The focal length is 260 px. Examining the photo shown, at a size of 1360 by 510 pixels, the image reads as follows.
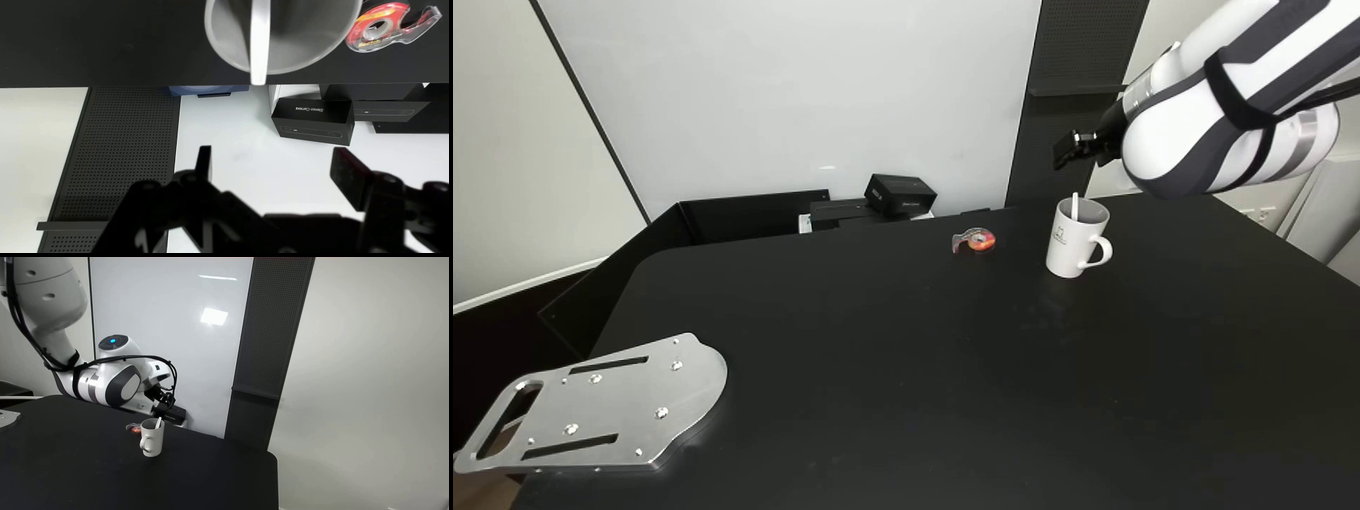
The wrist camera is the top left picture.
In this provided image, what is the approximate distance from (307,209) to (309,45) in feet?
2.102

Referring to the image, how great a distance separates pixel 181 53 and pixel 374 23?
0.746 ft

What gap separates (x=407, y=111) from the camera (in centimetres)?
70.1

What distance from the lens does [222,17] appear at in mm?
156

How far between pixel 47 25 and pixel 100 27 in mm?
61

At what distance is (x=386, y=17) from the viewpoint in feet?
0.902

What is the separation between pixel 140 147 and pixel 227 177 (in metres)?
0.280

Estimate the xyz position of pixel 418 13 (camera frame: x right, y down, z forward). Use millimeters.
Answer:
(207, -123, 277)

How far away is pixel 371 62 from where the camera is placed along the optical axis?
35.3cm

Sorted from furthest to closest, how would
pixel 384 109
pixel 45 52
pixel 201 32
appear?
pixel 384 109 > pixel 45 52 > pixel 201 32

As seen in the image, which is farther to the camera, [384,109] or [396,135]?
[396,135]

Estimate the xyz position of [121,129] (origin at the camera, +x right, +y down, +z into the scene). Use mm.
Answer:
(-330, 4, 813)

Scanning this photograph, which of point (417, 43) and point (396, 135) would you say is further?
point (396, 135)

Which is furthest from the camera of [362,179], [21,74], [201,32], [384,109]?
[384,109]

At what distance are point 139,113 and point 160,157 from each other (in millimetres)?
174

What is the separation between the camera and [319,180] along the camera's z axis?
761 mm

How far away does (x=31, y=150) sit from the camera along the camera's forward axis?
779 mm

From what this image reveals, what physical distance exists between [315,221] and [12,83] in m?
0.469

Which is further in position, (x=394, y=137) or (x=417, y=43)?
(x=394, y=137)

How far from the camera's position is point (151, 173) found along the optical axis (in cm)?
75.2

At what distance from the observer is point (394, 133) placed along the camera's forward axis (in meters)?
0.813

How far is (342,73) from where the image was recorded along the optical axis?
1.225 ft

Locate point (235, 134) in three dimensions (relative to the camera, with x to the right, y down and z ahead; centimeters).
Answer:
(3.3, 2.1, 81.9)
